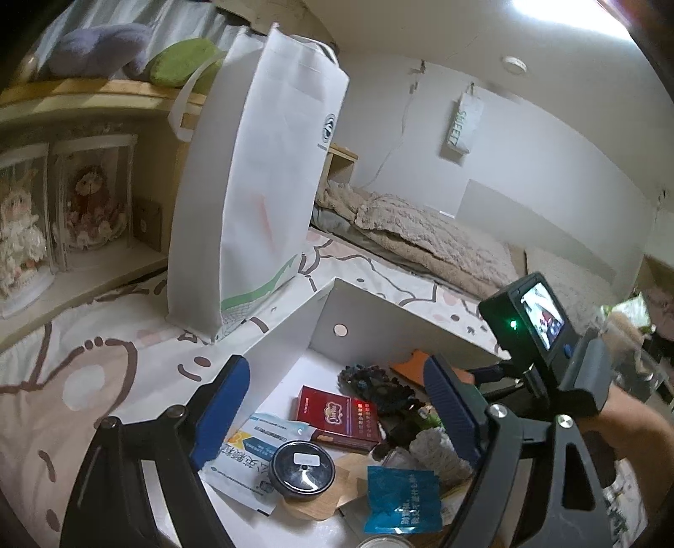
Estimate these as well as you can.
Question: Give me the depth of the tall white bag @ [253, 177].
Answer: 245 mm.

Question: How far into the scene is the spot at pixel [499, 324], counting from the camera?
Answer: 149 mm.

Question: How far does the tall white bag @ [253, 177] sit from the spot at pixel [408, 229]?
Answer: 656 mm.

Question: How far apart, point to point, are the spot at pixel [314, 359] and the spot at pixel [430, 379]?
Answer: 255 mm.

Question: Camera-wise, the spot at pixel [314, 359] or the spot at pixel [412, 296], which is closer?
Answer: The spot at pixel [314, 359].

Question: How much deeper does the spot at pixel [408, 229] sit in the image than the spot at pixel [430, 379]?
Answer: 704 mm.

Question: What's the range from the camera to the spot at pixel [176, 159]?
Answer: 306 mm.

